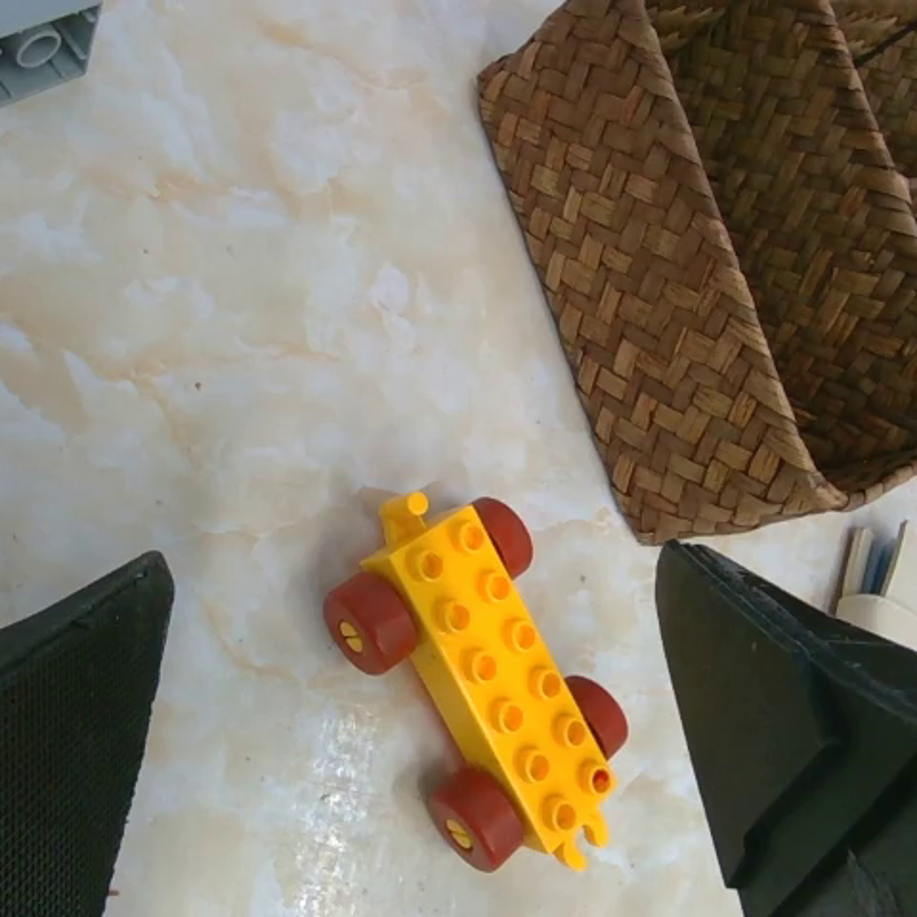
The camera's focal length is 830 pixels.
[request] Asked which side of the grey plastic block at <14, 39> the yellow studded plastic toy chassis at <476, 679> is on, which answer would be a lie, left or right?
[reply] Left
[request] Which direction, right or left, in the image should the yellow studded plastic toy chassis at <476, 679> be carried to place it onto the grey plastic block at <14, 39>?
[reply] Left
